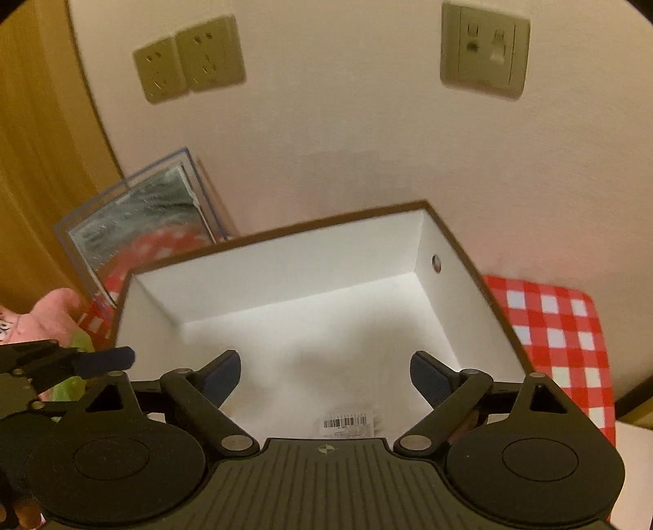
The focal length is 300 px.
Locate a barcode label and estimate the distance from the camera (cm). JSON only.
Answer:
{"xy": [347, 422], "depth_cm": 25.1}

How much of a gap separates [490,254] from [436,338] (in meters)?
0.144

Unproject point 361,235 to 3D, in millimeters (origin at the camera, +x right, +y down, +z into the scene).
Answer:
(37, -49, 308)

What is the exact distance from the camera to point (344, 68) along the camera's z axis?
24.4 centimetres

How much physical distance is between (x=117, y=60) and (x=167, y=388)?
0.463 meters

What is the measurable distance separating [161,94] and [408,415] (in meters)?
0.479

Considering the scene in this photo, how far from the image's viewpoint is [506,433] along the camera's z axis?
0.055m

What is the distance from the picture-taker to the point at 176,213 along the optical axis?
1.227 ft

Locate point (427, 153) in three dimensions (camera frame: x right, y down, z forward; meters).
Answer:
(0.108, -0.137, 0.290)

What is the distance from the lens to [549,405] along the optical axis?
6.6cm

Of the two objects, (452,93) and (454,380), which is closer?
(454,380)

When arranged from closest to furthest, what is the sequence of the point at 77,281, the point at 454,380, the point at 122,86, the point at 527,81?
the point at 454,380, the point at 527,81, the point at 122,86, the point at 77,281

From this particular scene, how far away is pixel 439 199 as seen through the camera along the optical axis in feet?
1.070

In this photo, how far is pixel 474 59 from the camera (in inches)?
7.63

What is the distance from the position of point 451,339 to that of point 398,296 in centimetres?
8.5

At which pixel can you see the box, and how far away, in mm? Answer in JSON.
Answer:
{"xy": [299, 340], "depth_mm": 329}

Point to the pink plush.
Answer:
(44, 318)

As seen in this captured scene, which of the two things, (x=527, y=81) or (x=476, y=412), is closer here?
(x=476, y=412)

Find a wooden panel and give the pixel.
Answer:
[32, 162]

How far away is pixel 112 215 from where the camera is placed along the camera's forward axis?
0.323 metres

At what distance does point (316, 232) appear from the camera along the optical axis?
0.299 m
